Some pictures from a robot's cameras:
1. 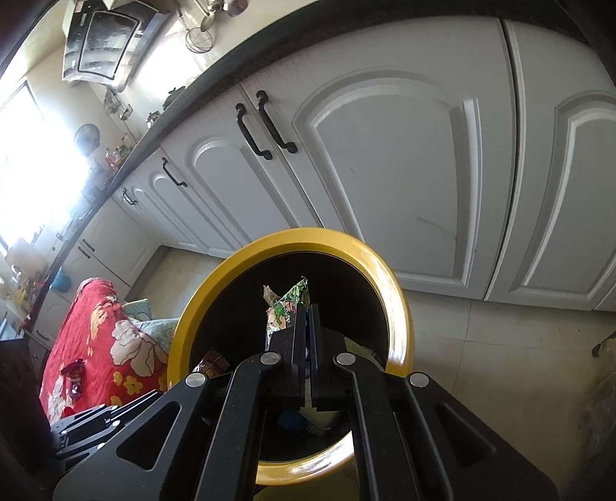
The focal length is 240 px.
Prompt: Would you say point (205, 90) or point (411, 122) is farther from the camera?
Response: Point (205, 90).

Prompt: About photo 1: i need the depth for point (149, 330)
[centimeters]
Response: 24.6 cm.

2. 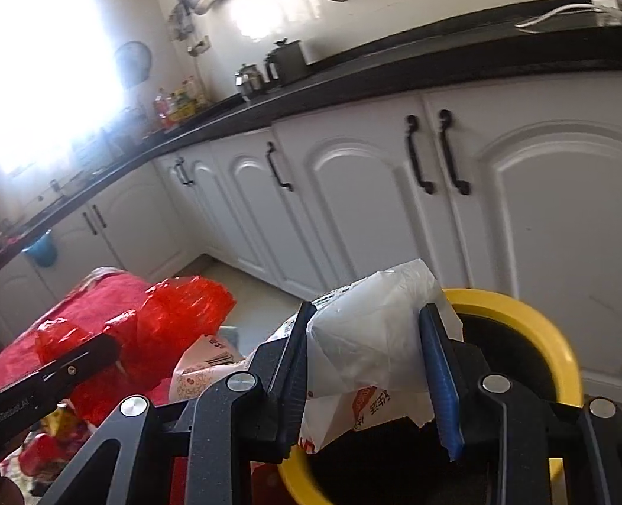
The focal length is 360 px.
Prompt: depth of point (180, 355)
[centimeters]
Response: 20.8 cm.

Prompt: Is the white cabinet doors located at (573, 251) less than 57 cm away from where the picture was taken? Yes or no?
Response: Yes.

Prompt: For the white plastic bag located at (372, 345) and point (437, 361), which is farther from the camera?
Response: The white plastic bag located at (372, 345).

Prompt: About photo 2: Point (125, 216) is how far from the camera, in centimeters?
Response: 168.2 cm.

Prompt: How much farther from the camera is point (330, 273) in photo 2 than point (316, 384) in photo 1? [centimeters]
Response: 90.0 cm.

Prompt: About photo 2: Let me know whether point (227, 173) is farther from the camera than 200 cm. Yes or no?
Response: No.

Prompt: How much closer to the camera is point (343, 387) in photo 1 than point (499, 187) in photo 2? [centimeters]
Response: 36.6 cm.

